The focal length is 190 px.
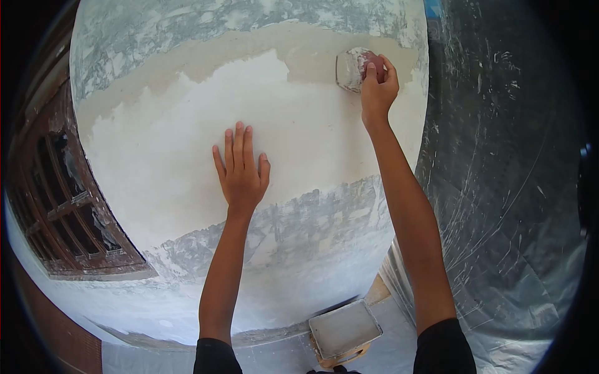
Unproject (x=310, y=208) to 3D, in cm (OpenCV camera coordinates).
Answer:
(2.8, 4.4, 49.4)

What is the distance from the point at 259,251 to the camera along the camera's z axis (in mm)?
521

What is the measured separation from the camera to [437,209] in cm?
61.2

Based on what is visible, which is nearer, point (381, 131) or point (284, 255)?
point (381, 131)

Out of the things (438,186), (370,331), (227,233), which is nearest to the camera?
(227,233)

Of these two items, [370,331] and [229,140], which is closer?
[229,140]

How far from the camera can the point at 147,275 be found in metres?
0.451

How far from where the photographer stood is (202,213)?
0.392 meters

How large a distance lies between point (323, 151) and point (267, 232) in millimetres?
250

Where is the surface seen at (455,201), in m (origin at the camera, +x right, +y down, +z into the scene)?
(0.551, 0.034, 0.507)

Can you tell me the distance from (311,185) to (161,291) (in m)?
0.654

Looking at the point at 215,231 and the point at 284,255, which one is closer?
the point at 215,231

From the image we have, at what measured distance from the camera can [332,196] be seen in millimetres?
497

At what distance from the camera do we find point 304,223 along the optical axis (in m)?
0.514

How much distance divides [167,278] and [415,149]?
2.932 ft

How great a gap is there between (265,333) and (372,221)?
101.1cm

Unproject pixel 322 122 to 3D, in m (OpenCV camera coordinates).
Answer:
(0.048, -0.144, 0.377)

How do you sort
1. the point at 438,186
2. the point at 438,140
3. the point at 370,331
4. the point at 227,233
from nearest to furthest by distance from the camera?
the point at 227,233 < the point at 438,140 < the point at 438,186 < the point at 370,331

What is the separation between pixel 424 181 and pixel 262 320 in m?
1.001

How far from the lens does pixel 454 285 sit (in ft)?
1.866

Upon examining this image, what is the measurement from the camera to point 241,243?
0.364 m

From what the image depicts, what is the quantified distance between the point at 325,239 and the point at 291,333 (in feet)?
3.449

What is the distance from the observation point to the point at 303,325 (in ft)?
3.526
